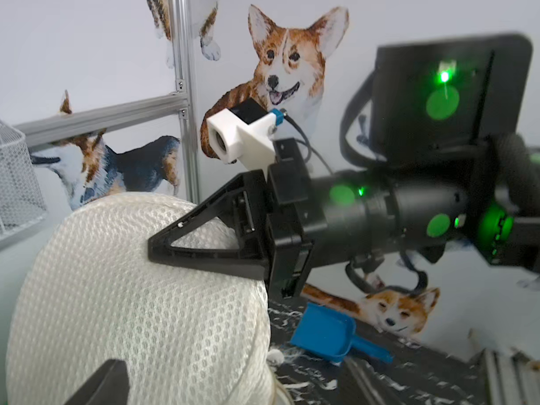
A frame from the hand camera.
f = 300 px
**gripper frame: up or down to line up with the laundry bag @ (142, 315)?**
down

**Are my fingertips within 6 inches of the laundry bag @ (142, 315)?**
yes

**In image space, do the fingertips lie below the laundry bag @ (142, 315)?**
yes

